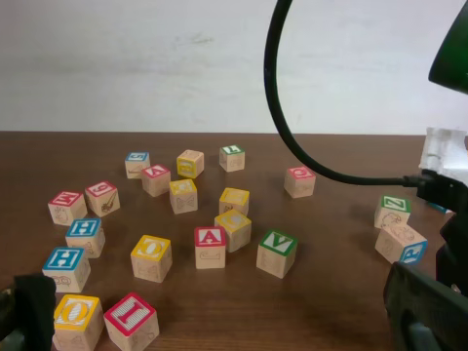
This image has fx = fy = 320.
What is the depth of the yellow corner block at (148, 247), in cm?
32.0
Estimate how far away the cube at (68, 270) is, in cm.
29.3
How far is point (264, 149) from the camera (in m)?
0.56
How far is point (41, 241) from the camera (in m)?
0.36
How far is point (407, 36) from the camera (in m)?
0.52
